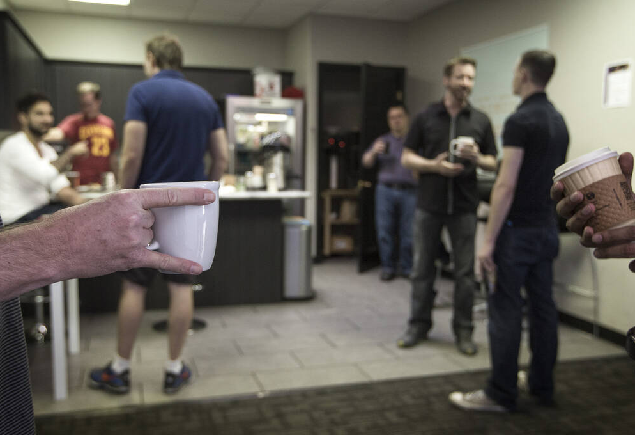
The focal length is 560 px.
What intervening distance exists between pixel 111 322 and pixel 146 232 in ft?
11.9

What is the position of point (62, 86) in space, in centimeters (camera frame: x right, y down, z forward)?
(-295, -151, 649)

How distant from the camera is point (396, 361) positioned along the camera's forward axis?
3249 mm

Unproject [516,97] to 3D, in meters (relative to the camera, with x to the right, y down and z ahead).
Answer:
(1.66, -1.00, 4.63)

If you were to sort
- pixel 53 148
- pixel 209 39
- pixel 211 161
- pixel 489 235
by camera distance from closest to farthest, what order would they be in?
pixel 489 235, pixel 211 161, pixel 53 148, pixel 209 39

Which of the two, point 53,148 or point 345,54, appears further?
point 345,54

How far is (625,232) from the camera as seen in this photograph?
2.99ft

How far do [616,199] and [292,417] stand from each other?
195 centimetres

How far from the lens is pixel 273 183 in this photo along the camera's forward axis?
447 cm

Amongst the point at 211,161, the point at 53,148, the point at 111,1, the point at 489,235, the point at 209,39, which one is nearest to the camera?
the point at 489,235

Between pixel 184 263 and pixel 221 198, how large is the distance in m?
3.53

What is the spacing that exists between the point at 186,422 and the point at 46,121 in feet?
6.22

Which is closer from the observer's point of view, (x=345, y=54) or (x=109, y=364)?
(x=109, y=364)

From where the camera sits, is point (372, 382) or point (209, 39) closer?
point (372, 382)

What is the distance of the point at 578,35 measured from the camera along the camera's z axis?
400 centimetres

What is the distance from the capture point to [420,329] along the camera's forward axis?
3.53 m

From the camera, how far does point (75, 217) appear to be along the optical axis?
0.63 meters

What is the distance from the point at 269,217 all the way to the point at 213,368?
5.23ft

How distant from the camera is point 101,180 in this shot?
17.6 feet

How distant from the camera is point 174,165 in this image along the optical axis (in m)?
2.64

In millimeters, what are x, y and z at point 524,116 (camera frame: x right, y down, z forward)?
(897, -440, 2410)

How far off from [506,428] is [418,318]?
113 cm

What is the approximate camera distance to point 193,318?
13.2 feet
